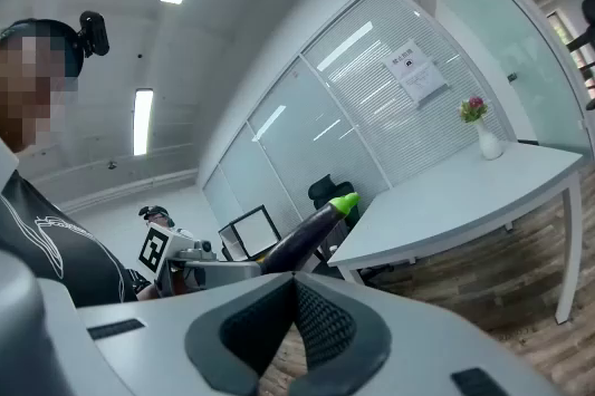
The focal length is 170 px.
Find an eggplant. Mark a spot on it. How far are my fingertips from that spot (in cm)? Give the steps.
Where the fingertips would meet: at (288, 272), depth ≈ 10.7 cm
Eggplant: at (291, 252), depth ≈ 18.2 cm
Forward = object depth - fingertip depth = 18.2 - 10.7 = 7.5 cm
Right of the fingertips ≈ -0.1 cm
Down from the fingertips ≈ 1.4 cm
Distance = sqrt(forward^2 + right^2 + down^2) = sqrt(7.5^2 + (-0.1)^2 + 1.4^2) = 7.6 cm
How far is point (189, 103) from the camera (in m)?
2.705
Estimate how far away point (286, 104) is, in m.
1.851
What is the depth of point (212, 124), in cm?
279.5
